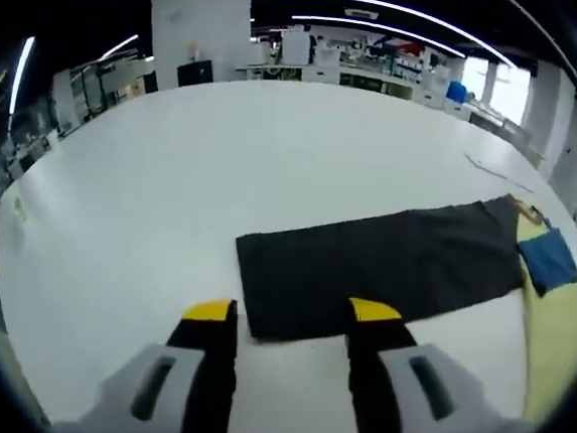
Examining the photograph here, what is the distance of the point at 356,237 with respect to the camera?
179 millimetres

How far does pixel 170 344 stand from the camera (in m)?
0.063

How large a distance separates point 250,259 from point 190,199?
0.344 ft

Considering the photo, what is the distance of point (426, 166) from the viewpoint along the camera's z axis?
0.287 metres

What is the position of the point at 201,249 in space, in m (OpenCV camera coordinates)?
(-0.072, 0.028, 0.167)

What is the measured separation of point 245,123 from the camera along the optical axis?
38.7 centimetres

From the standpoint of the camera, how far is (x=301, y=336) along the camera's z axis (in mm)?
118

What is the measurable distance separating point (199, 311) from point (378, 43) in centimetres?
680.3

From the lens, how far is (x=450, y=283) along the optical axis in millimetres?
137

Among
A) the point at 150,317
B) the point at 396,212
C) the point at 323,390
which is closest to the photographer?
the point at 323,390

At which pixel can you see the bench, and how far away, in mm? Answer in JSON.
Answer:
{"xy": [208, 167], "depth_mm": 261}

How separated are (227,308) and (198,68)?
94.92 inches

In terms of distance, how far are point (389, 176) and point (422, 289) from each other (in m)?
0.164

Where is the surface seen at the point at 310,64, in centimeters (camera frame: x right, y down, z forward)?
(23.1, -157.4, 180.2)

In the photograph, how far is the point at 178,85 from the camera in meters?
1.784

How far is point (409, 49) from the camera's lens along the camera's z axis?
3851 mm

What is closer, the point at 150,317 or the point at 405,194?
the point at 150,317

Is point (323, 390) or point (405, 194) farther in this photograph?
point (405, 194)
